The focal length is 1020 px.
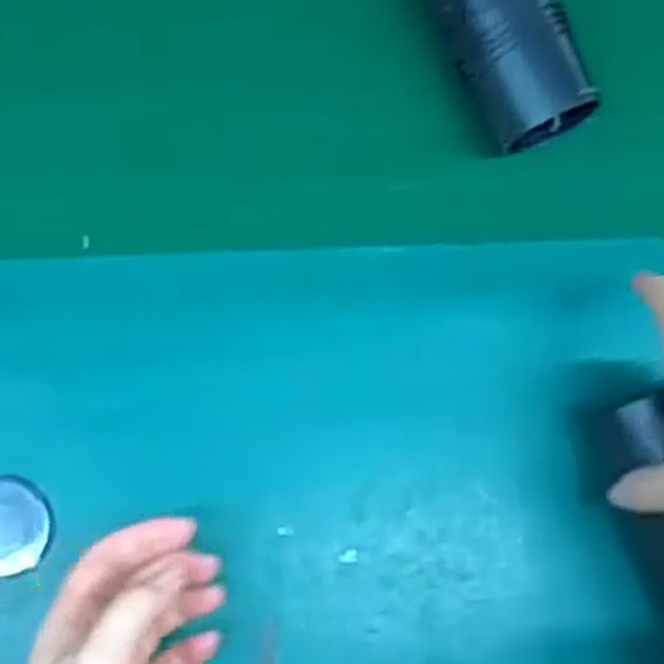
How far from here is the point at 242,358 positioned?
541 mm

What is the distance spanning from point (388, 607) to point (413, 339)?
0.141 meters

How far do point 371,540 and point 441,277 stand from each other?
145mm

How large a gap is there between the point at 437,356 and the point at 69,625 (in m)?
0.245

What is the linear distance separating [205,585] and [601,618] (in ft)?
0.724

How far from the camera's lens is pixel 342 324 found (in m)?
0.548

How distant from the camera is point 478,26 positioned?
1.805 feet

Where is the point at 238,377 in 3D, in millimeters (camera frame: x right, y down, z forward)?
(-50, 25, 539)

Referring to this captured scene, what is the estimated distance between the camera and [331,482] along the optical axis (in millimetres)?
526

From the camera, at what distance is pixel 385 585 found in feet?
1.681

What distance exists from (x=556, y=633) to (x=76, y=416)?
0.273 meters

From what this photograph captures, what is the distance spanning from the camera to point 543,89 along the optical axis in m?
0.536

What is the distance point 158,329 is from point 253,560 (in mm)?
131

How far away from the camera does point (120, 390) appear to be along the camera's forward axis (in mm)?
525

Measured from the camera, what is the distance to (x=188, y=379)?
1.756 feet

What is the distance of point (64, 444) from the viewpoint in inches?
20.04

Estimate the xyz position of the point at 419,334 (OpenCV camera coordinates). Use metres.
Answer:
(0.045, 0.002, 0.546)

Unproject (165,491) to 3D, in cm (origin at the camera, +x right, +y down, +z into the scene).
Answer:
(-8.6, 8.3, 51.6)
